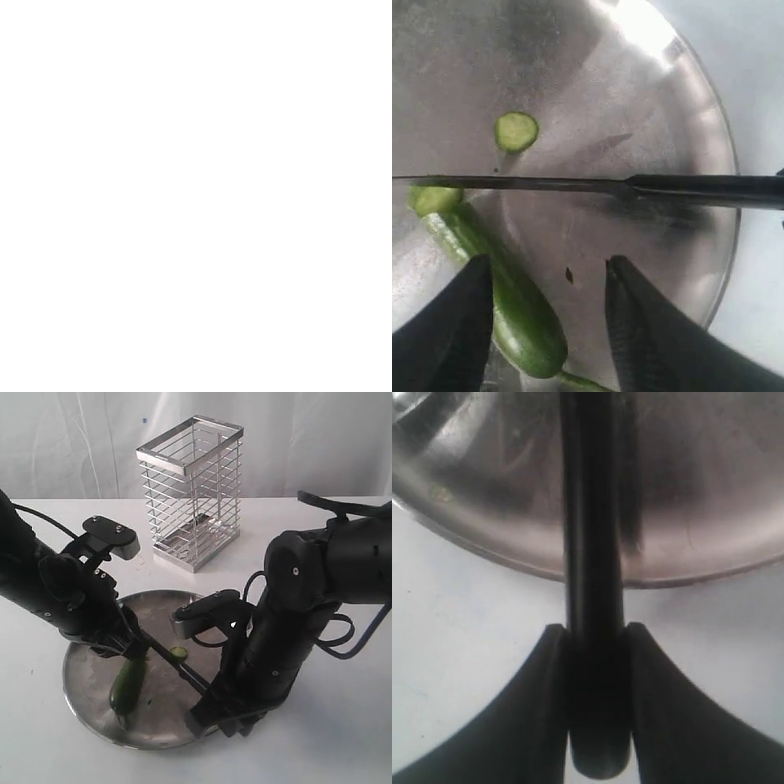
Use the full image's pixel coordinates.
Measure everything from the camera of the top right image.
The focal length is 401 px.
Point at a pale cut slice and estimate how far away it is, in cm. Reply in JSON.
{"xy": [516, 130], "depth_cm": 21.0}
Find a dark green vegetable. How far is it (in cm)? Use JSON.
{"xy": [518, 306], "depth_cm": 17.3}
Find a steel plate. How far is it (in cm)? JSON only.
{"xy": [669, 90], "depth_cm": 22.9}
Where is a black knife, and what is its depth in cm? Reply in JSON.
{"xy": [506, 183], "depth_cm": 20.9}
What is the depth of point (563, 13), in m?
0.229
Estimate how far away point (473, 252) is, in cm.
18.0
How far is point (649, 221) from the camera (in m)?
0.221
